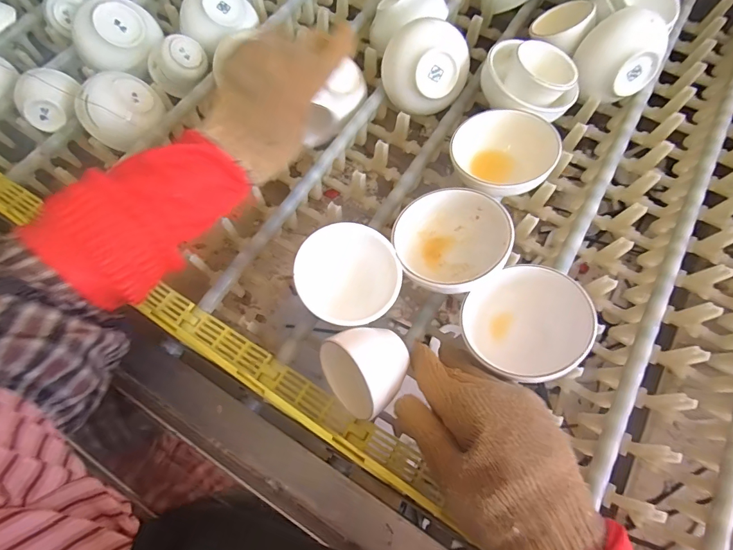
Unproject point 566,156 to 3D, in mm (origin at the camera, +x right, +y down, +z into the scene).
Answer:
(249, -148, 485)

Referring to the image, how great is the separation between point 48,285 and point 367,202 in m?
0.34

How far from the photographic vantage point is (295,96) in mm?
350

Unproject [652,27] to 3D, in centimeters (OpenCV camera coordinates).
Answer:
(33.8, -29.4, 45.8)

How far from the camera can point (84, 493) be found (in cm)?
20.5

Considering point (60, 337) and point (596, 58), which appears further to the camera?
point (596, 58)

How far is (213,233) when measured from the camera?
2.016ft

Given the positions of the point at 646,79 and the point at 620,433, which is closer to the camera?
the point at 620,433

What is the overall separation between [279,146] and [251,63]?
0.234 feet

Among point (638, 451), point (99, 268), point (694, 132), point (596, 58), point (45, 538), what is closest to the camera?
point (45, 538)

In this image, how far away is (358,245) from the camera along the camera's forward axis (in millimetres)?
389

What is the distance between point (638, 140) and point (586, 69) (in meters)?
0.14

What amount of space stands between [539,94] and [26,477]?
22.56 inches

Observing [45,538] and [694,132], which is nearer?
[45,538]

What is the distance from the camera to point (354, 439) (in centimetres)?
36.1

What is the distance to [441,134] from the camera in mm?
502

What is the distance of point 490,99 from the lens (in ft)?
1.55

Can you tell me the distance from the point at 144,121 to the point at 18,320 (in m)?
0.37

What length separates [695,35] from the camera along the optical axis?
60.3 centimetres

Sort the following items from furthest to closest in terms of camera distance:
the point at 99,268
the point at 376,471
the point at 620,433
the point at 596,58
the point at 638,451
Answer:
the point at 596,58 > the point at 638,451 > the point at 620,433 > the point at 376,471 > the point at 99,268

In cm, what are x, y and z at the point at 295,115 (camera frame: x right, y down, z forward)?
(-6.7, -14.9, 36.2)

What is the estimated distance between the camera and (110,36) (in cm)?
53.1

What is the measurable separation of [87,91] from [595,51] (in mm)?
627
